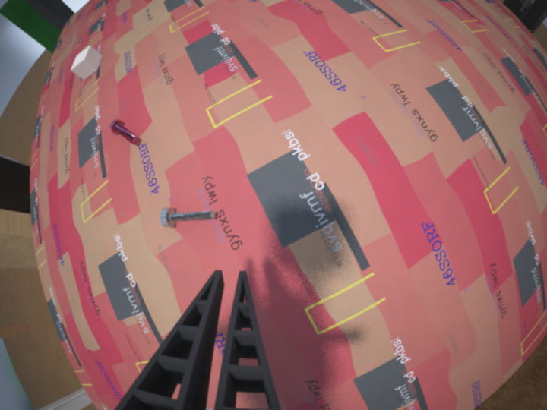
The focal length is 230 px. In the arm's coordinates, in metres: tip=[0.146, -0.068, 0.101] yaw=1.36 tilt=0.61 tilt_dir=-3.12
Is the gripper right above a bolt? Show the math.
Bolt: at (172, 216)
Spot straight below the gripper: (259, 263)
Offset right in the image ~ -0.060 m
Offset up in the image ~ 0.031 m
Image right, in the arm's axes = (cos(yaw), sin(yaw)) = (cos(1.36), sin(1.36)) = (0.209, 0.978)
Image up, in the arm's axes = (-sin(yaw), cos(yaw)) = (-0.978, 0.209)
Move = offset right * image right + offset up * image up = -0.060 * (0.209, 0.978) + 0.031 * (-0.978, 0.209) = (-0.043, -0.052) m
Goal = tip + move = (0.146, -0.068) + (-0.043, -0.052) = (0.103, -0.120) m
Length of the move = sqrt((-0.043)**2 + (-0.052)**2) = 0.067 m
Lined up (within 0.02 m)? 0.067 >= 0.02, so no
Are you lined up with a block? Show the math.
Block: at (86, 62)
Spot straight below the gripper: (259, 263)
Offset right in the image ~ -0.242 m
Offset up in the image ~ 0.237 m
Image right, in the arm's axes = (cos(yaw), sin(yaw)) = (cos(1.36), sin(1.36)) = (0.209, 0.978)
Image up, in the arm's axes = (-sin(yaw), cos(yaw)) = (-0.978, 0.209)
Move = offset right * image right + offset up * image up = -0.242 * (0.209, 0.978) + 0.237 * (-0.978, 0.209) = (-0.282, -0.187) m
Goal = tip + move = (0.146, -0.068) + (-0.282, -0.187) = (-0.136, -0.255) m
Length of the move = sqrt((-0.282)**2 + (-0.187)**2) = 0.338 m
Lined up (within 0.02 m)? 0.338 >= 0.02, so no
